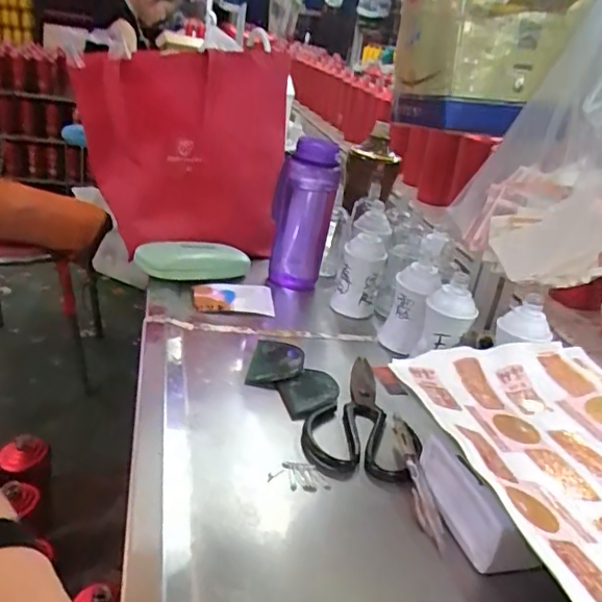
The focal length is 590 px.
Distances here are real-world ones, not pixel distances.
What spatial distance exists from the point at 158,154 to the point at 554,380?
54.3 cm

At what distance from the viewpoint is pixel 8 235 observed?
135.9 centimetres

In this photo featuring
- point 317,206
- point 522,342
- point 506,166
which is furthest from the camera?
point 317,206

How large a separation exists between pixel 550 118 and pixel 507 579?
1.269 feet

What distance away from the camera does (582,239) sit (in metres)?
0.555

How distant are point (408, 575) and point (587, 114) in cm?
39.5

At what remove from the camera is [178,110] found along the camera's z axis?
771mm

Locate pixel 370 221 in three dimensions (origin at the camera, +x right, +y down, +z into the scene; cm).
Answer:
(9.6, -11.1, 82.2)

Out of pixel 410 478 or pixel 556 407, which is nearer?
pixel 410 478

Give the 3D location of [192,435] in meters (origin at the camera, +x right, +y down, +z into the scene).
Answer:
(-0.092, 0.114, 0.498)

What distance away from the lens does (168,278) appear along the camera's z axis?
0.707 meters

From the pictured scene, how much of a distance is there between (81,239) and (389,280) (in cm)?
86.1

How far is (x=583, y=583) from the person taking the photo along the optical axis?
0.345 metres

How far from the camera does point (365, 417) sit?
56.3 centimetres

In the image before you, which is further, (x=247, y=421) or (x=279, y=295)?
(x=279, y=295)

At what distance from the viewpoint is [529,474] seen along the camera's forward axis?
44.9 centimetres

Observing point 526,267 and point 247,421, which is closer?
point 247,421

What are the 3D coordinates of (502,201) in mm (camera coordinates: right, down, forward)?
(189, -93, 553)

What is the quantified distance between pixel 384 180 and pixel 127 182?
38.3 centimetres

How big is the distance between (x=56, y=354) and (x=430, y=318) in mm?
1352

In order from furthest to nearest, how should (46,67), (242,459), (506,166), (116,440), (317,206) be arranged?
(46,67) → (116,440) → (317,206) → (506,166) → (242,459)

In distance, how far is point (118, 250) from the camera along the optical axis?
206.8 cm

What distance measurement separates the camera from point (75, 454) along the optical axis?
164.8 cm
